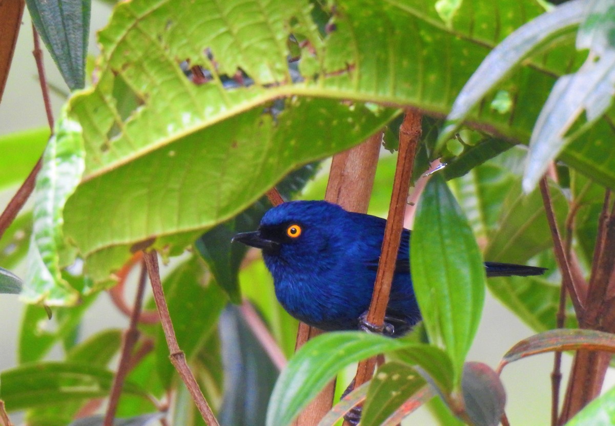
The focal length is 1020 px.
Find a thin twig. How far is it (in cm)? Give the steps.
Location: (173, 344)
Edges: (145, 254), (208, 425)
Apparent size = √((208 - 145)² + (425 - 254)²) = 182 px
Real size ≈ 6.8 cm
Distance from the camera = focal length × real size / apparent size = 1020 × 6.8 / 182 = 38.1 cm
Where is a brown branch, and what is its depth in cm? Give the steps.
Location: (391, 230)
Edges: (360, 385), (414, 112)
Apparent size = √((414 - 360)² + (385 - 112)²) = 278 px
Real size ≈ 9.5 cm
Distance from the camera = focal length × real size / apparent size = 1020 × 9.5 / 278 = 34.9 cm
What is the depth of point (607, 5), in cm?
28.3
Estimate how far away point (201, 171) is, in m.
0.342
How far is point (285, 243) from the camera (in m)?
0.546
